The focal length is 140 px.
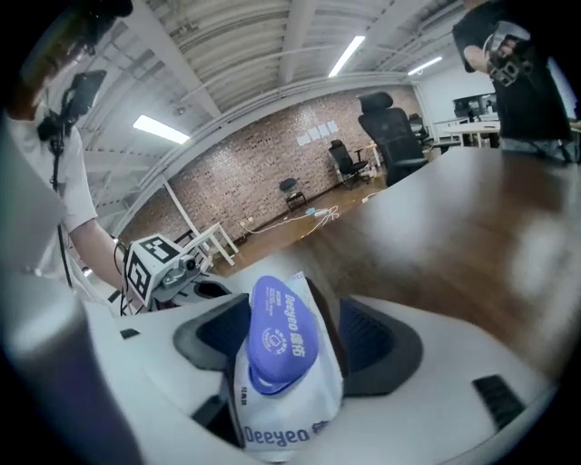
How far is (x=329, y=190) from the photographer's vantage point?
3555 mm

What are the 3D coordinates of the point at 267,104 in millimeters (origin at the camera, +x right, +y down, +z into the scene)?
(-568, -2968, 2590)

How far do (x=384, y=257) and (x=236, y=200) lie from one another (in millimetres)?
3510

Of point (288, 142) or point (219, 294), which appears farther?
point (288, 142)

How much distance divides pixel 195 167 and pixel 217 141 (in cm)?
84.2

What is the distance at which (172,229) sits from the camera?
301.3cm

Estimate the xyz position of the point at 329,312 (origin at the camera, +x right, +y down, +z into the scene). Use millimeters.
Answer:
(52, 113, 162)

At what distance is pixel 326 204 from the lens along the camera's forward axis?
2879 mm

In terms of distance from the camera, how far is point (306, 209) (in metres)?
3.173

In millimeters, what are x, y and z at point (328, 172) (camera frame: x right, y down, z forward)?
(990, -1510, 3430)

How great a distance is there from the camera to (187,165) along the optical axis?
2761 millimetres

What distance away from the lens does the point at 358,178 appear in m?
3.204

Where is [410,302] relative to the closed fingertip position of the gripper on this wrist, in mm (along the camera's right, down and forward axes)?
(147, 34, 11)

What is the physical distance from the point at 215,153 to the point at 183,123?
101.5cm

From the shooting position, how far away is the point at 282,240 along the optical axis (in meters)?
2.450

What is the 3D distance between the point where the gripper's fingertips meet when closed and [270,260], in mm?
243

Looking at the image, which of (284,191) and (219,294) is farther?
(284,191)

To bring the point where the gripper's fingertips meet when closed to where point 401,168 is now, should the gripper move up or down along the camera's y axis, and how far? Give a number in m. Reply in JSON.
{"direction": "up", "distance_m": 0.439}

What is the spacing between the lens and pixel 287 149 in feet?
10.120

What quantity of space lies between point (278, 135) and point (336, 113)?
1.741m

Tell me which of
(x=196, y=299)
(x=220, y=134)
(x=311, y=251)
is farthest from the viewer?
(x=220, y=134)

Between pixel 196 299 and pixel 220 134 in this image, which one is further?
pixel 220 134

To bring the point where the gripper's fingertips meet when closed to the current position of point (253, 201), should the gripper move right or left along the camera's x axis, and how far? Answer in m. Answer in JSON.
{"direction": "left", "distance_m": 0.936}

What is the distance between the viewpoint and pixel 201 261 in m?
2.933

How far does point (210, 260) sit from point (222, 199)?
1535mm

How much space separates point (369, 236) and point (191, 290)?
318 millimetres

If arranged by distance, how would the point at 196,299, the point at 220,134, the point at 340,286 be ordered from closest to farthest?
the point at 196,299
the point at 340,286
the point at 220,134
